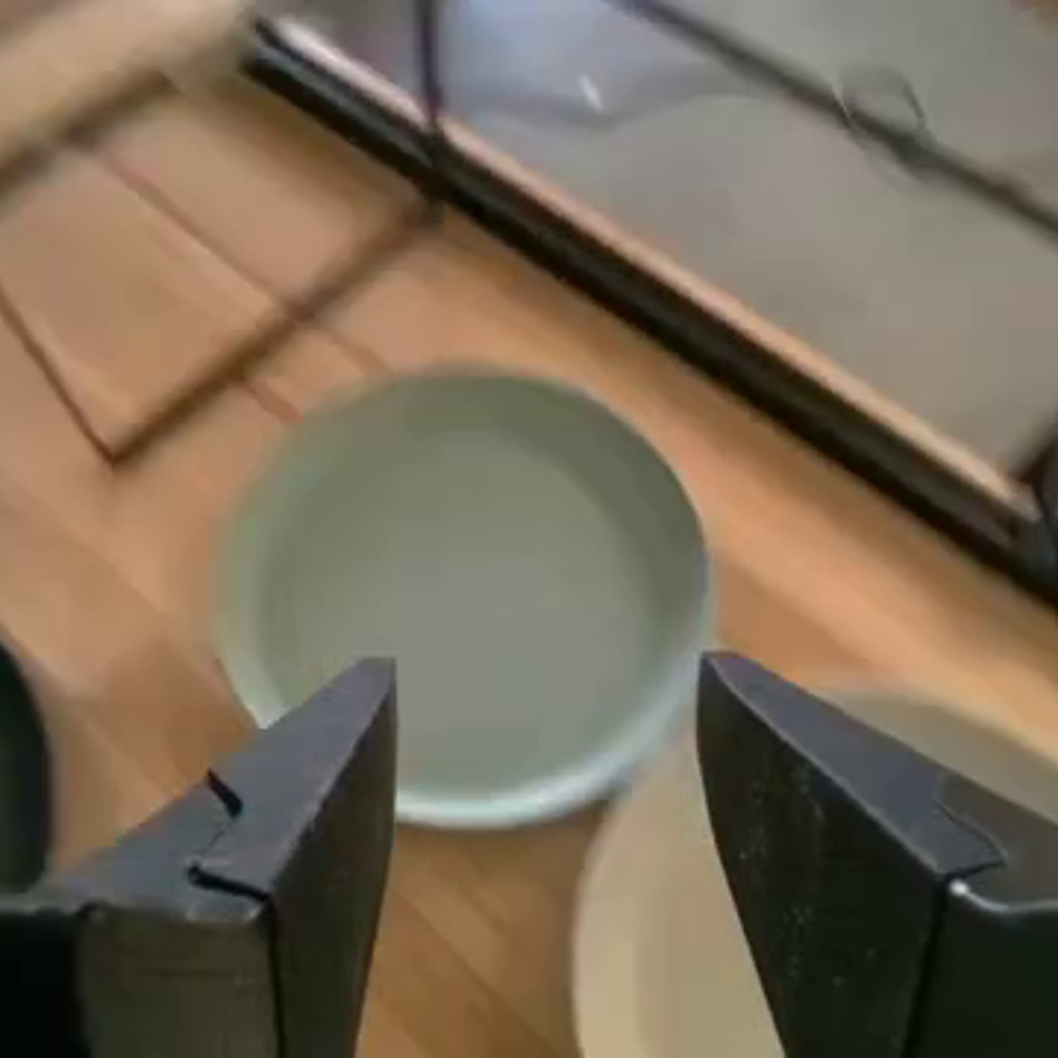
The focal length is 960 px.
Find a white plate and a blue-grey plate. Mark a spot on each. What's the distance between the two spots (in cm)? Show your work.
White plate: pixel (674, 936), depth ≈ 31.6 cm
Blue-grey plate: pixel (465, 583), depth ≈ 37.4 cm
Gap across the image ≈ 13.3 cm
Depth gap = 37.4 - 31.6 = 5.8 cm
Straight-line distance = √(gap across the image² + depth gap²) = √(13.3² + 5.8²) = 14.5 cm
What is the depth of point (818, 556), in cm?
38.2
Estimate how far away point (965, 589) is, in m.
0.376
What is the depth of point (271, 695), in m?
0.346
